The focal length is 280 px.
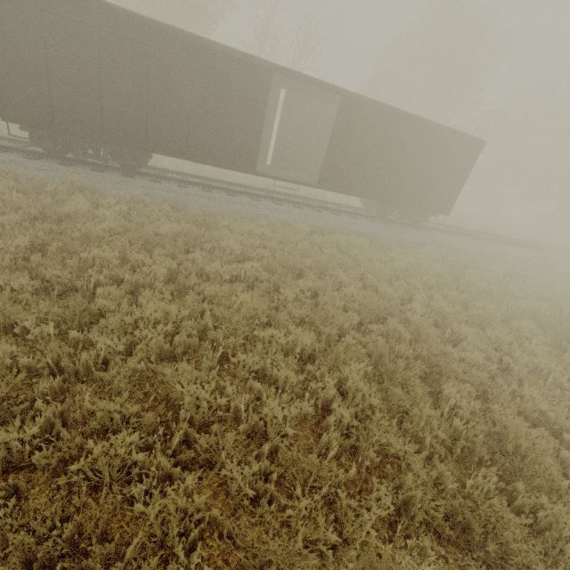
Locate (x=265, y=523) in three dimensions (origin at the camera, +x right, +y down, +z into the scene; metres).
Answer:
(-0.20, 2.49, 2.98)

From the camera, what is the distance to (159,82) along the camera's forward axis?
30.3 feet

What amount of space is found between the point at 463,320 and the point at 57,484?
900 cm

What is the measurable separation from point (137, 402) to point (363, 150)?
40.4ft

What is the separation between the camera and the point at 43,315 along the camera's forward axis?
4.36 meters

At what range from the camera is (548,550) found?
318 centimetres

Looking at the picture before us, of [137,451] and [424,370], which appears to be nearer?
[137,451]

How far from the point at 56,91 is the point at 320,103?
10.5 m

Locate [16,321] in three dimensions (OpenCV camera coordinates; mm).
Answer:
(-3993, 550, 4238)

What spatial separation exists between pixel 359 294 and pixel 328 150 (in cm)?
707

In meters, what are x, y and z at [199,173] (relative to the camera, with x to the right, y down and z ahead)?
(-4.87, -6.40, 16.33)

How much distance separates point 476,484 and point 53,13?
14.1 metres

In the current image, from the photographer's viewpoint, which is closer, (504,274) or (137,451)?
(137,451)

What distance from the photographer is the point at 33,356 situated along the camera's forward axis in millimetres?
4020

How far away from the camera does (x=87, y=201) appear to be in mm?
8375

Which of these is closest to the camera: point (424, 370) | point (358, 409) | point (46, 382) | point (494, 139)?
point (46, 382)

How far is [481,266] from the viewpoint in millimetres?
13328

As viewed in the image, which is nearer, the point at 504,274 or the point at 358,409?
the point at 358,409

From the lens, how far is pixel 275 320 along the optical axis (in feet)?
18.3

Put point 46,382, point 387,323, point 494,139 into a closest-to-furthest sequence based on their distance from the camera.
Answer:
point 46,382 → point 387,323 → point 494,139

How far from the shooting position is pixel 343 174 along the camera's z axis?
1245 centimetres

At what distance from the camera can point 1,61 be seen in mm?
8062
